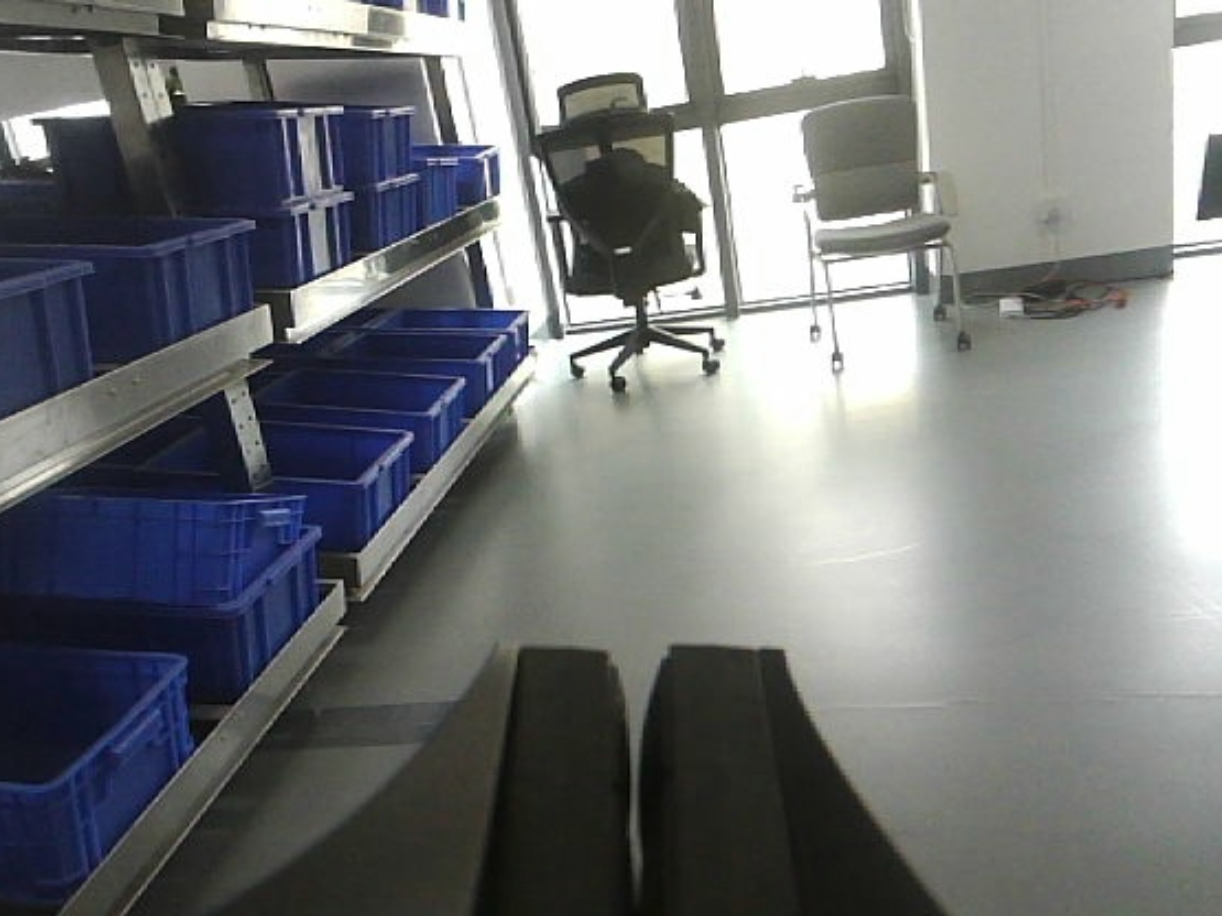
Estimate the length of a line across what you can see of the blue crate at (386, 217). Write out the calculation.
Actual size ≈ 14.1 cm
Edges: (386, 181), (386, 245)
Size in pixels = 245 - 181 = 64 px
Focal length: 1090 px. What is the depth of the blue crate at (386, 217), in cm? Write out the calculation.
Distance from the camera = focal length · actual size / size in pixels = 1090 · 14.1 / 64 = 240.1 cm
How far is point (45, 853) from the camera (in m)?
1.24
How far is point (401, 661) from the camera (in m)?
2.17
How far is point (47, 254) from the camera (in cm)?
156.6
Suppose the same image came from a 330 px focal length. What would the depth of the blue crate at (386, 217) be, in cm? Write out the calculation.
Distance from the camera = focal length · actual size / size in pixels = 330 · 14.1 / 64 = 72.7 cm
